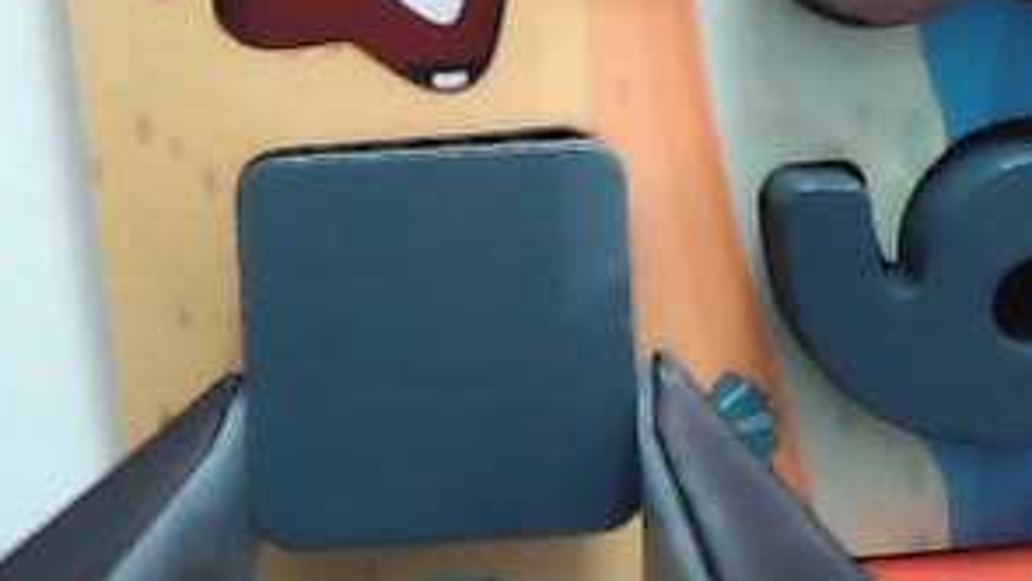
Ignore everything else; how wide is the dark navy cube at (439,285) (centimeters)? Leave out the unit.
2.8
